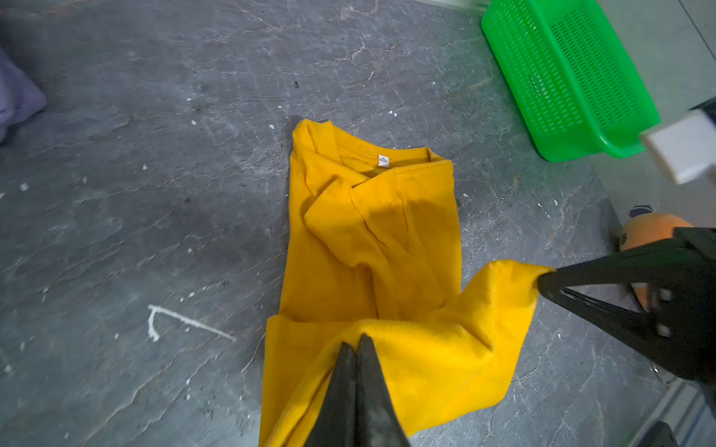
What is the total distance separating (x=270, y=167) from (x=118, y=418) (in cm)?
21.2

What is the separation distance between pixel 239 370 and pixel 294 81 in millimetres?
285

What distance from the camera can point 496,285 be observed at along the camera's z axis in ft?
0.58

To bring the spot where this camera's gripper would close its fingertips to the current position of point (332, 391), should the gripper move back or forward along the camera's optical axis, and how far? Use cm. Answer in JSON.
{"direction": "back", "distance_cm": 2.5}

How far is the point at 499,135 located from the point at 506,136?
19 millimetres

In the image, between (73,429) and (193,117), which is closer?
(73,429)

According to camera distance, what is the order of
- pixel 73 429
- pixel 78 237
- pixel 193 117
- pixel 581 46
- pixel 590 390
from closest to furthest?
pixel 73 429 → pixel 78 237 → pixel 193 117 → pixel 590 390 → pixel 581 46

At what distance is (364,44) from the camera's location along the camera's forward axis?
360 millimetres

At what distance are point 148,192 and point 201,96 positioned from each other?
0.10 meters

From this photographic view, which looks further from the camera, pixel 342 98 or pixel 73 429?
pixel 342 98

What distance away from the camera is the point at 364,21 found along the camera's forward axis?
1.224ft

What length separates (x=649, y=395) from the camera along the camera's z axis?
0.39m

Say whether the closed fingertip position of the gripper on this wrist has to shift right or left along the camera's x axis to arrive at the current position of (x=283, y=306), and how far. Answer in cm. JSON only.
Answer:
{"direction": "left", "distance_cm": 6.6}

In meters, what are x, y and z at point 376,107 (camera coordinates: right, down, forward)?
(0.025, -0.134, 0.337)

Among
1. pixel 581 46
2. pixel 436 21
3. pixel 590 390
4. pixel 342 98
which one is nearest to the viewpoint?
pixel 342 98

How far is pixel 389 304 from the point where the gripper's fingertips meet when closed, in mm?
159

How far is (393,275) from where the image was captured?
26.5 centimetres

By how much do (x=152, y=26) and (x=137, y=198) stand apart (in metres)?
0.17

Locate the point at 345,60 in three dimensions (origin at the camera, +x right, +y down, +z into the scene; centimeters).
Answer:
(-1.7, -19.3, 33.8)

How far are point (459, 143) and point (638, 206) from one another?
386mm

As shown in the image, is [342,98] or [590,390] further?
[590,390]

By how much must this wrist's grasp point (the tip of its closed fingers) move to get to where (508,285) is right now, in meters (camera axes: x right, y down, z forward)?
(0.111, -0.001, 0.089)

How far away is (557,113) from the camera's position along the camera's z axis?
15.64 inches

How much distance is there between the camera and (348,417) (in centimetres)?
6.4

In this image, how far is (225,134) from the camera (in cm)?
25.2

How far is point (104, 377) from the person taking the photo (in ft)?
0.58

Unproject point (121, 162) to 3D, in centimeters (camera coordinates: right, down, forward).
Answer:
(-20.1, -4.1, 21.2)
